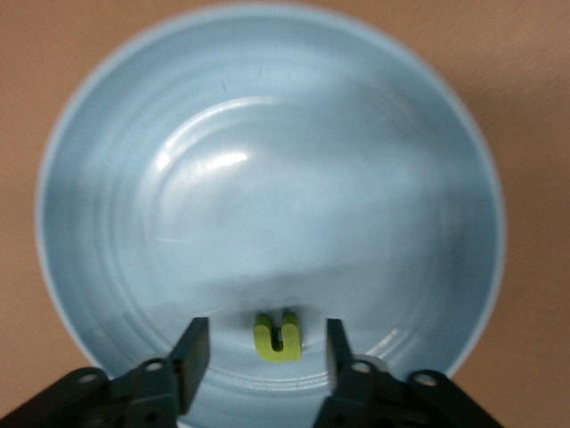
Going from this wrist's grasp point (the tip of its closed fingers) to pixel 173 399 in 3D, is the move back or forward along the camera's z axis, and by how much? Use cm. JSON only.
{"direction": "back", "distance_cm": 7.3}

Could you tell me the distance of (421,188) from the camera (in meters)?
0.153

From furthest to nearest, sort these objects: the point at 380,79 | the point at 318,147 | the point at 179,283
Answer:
the point at 179,283, the point at 318,147, the point at 380,79

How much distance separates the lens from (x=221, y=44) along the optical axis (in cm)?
13.6

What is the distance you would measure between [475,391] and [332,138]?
0.517 ft

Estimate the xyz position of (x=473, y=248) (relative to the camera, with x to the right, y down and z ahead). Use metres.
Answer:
(0.079, 0.013, 0.146)

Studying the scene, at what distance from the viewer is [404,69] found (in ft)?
0.412

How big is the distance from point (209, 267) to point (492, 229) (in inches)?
5.06

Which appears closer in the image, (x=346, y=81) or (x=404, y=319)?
(x=346, y=81)

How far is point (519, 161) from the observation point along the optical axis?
6.09 inches

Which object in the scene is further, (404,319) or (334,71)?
(404,319)

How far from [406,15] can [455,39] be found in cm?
2.3

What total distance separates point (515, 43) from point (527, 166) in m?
0.053

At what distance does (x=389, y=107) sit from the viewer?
14.2cm

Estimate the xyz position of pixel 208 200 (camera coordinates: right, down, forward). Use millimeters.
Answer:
(-38, -8, 166)

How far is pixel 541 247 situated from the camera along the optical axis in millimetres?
164

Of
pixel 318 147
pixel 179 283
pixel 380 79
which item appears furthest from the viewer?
pixel 179 283

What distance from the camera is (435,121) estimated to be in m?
0.135

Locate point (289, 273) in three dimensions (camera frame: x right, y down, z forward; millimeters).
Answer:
(1, 28, 172)

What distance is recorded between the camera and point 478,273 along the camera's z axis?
146mm

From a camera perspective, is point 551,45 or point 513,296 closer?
point 551,45

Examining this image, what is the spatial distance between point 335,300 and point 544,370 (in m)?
0.118

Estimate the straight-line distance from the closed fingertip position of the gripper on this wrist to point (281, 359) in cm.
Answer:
1.6

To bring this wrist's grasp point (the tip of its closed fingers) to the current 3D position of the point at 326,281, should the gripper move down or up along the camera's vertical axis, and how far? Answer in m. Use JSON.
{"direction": "up", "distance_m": 0.031}

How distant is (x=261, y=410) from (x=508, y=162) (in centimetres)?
17.1

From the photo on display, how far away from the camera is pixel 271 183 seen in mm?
162

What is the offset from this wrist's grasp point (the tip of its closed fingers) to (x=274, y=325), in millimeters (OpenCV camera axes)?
(3, -6, 15)
